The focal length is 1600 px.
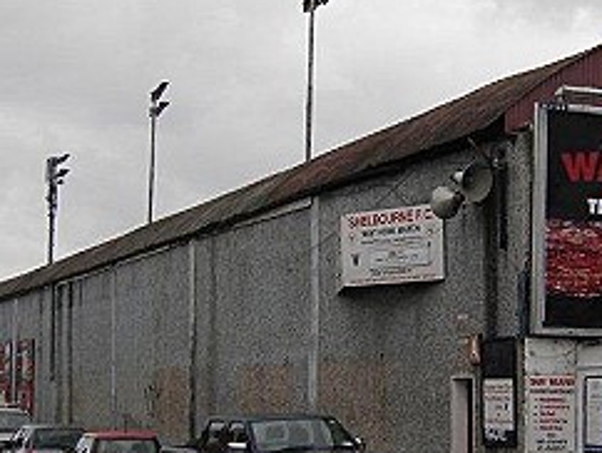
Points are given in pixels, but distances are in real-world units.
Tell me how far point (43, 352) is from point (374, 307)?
37016mm

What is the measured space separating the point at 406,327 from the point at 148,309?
67.5ft

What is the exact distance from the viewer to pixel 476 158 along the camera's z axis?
25.1 m

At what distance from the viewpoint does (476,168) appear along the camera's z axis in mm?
24734

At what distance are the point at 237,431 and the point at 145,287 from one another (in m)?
26.1

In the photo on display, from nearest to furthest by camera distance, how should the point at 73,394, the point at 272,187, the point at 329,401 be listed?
the point at 329,401, the point at 272,187, the point at 73,394

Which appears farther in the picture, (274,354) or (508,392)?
(274,354)

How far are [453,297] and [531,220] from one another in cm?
282

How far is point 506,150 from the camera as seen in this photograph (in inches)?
965

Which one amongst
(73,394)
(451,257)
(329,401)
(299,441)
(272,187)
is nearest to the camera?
(299,441)

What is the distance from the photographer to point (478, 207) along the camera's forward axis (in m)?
25.2

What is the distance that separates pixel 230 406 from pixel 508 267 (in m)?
15.3

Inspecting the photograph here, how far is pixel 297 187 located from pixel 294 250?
132cm

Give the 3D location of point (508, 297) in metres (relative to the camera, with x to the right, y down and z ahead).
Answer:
(3.17, 1.09, 24.30)

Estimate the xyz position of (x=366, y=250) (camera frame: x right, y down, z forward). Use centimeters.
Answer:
(120, 43, 2911)

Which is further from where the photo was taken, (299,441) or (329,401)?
(329,401)

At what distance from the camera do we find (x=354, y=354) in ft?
99.4

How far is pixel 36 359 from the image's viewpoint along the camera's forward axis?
66.1 m

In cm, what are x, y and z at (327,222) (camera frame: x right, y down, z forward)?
(53, -7, 3224)

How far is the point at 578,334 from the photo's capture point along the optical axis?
23.6m

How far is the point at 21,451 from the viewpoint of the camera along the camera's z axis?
3385 centimetres

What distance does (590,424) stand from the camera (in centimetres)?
2311
